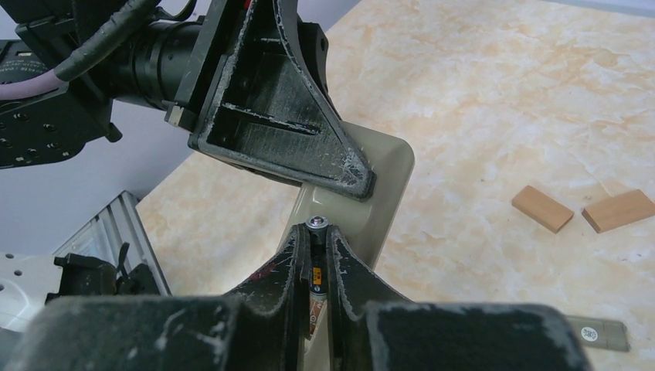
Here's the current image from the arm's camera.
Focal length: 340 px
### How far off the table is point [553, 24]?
It's 0 mm up.

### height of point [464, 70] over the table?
Its height is 0 mm.

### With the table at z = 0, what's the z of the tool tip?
The tips are 243 mm up.

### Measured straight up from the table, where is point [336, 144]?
It's 258 mm up.

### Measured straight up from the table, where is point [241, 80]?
Its height is 283 mm.

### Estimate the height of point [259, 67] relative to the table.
It's 280 mm up.

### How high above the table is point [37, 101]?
Its height is 309 mm.

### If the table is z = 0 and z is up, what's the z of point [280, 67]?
Its height is 278 mm.

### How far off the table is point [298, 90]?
Its height is 271 mm.

